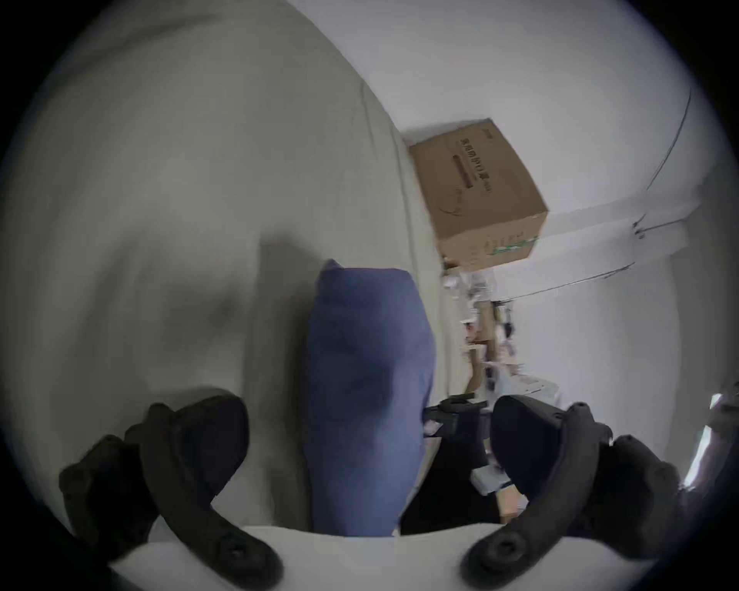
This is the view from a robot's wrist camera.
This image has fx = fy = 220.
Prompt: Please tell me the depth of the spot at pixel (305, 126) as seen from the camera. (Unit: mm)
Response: ~148 mm.

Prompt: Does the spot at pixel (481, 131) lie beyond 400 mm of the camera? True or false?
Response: True.

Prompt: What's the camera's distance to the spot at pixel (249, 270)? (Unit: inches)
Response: ~3.5 in.

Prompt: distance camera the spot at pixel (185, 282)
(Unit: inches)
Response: ~2.4 in.

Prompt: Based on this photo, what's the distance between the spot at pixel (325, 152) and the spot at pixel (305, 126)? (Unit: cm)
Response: ~3.1 cm.

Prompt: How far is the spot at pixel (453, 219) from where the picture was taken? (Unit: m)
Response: ~0.810 m.

